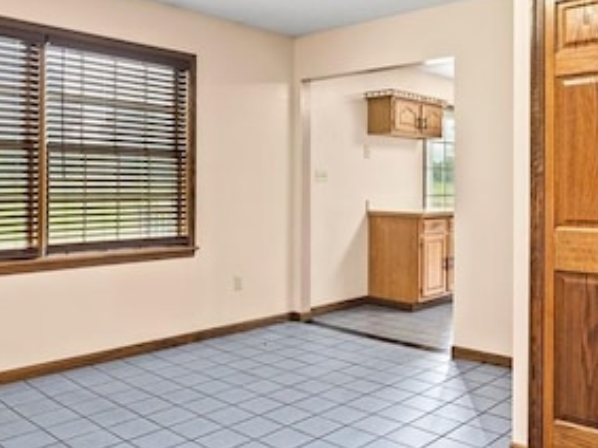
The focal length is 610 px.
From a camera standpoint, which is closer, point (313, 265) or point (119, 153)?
point (119, 153)

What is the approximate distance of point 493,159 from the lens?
428cm

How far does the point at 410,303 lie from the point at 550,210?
359 cm

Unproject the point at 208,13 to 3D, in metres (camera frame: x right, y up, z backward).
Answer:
(-0.71, 1.68, -4.86)

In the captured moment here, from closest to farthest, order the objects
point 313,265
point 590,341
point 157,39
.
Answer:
point 590,341 → point 157,39 → point 313,265

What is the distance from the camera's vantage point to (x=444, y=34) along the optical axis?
4527mm

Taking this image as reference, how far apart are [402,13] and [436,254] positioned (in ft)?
8.41

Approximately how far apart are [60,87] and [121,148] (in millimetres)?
604

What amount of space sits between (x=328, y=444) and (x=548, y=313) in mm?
1207

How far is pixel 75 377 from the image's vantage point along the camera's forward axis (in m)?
4.09

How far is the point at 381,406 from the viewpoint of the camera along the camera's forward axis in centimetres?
348

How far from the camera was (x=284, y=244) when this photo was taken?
5.61 meters

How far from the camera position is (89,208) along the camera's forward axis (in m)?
4.41

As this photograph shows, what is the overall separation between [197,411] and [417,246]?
125 inches

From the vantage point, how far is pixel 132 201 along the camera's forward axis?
15.3 feet

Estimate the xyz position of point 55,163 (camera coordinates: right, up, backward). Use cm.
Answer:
(-163, 41, -420)

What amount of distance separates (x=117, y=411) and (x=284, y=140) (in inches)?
114

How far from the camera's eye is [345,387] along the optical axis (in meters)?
3.81

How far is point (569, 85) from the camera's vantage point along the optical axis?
2543mm

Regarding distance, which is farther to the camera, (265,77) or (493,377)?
(265,77)

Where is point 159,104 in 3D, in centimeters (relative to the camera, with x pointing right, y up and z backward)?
(-107, 93, -477)

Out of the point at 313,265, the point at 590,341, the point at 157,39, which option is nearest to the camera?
the point at 590,341
